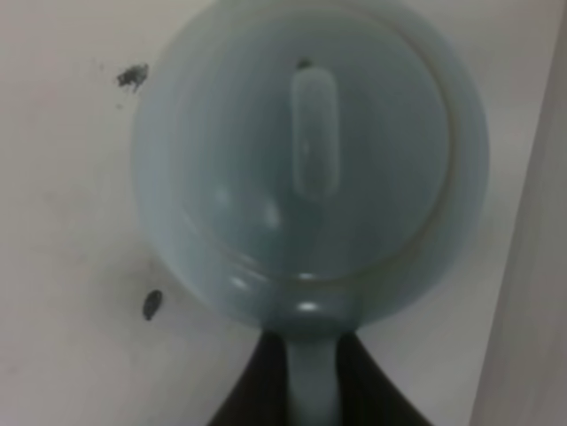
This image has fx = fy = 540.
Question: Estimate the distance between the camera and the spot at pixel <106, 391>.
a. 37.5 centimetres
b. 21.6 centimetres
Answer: b

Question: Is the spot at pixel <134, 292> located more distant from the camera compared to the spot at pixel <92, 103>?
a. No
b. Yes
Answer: b

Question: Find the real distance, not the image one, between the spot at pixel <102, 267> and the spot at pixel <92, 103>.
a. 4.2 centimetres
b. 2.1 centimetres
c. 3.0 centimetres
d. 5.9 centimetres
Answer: d

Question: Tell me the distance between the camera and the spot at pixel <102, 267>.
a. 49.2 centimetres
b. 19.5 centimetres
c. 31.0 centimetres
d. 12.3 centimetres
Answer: b

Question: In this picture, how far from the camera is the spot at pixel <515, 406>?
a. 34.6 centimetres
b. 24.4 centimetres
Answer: a

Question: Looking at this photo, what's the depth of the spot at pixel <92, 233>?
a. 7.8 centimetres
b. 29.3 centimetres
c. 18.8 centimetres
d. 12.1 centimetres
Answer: c

